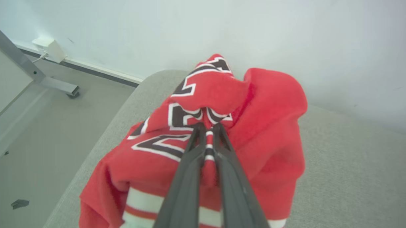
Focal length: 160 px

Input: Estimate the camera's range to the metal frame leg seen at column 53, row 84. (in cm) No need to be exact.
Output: 67 centimeters
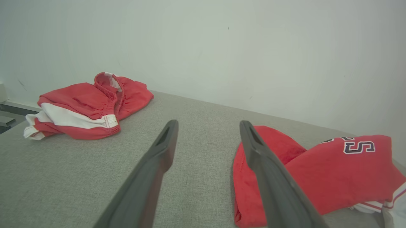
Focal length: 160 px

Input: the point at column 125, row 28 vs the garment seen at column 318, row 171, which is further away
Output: The point at column 125, row 28
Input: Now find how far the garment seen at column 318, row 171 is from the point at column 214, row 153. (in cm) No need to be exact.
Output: 17 centimeters
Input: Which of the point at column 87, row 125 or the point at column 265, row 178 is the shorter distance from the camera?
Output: The point at column 265, row 178
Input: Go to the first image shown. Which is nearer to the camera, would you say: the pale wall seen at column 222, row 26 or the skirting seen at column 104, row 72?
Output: The pale wall
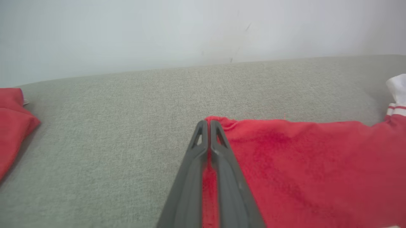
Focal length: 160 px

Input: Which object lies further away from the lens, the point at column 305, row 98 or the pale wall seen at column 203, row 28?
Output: The pale wall seen at column 203, row 28
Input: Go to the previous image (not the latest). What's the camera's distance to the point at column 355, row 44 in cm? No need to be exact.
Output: 61 centimeters
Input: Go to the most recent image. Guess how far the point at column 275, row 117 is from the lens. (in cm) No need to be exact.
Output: 20 centimeters
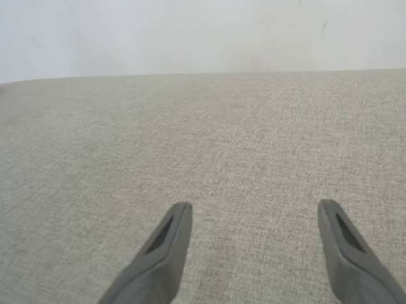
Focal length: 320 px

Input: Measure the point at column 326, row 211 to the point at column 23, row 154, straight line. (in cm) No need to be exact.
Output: 23 centimeters
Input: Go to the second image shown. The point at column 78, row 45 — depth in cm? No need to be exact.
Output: 59 centimeters
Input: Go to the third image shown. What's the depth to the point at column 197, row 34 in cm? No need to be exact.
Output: 39 centimeters
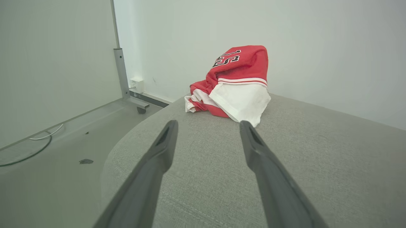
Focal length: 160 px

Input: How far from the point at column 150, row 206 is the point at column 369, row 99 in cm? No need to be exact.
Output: 84 centimeters
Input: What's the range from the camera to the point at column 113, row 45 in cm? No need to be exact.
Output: 85 centimeters
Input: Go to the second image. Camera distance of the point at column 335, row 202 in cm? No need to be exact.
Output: 23 centimeters
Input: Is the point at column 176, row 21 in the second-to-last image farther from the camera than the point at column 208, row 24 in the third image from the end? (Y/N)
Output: Y
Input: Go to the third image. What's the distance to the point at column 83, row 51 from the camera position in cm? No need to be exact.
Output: 38 centimeters
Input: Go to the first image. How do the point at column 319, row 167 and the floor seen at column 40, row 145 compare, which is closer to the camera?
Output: The point at column 319, row 167
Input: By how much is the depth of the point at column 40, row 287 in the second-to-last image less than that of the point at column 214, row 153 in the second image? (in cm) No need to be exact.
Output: 14 centimeters
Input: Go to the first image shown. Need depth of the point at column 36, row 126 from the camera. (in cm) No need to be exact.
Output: 64 centimeters
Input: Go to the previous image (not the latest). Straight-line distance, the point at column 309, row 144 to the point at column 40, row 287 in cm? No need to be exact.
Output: 15 centimeters
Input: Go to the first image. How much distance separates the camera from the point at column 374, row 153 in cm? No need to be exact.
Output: 28 centimeters
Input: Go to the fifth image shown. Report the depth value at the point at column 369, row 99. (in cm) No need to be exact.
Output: 57 centimeters
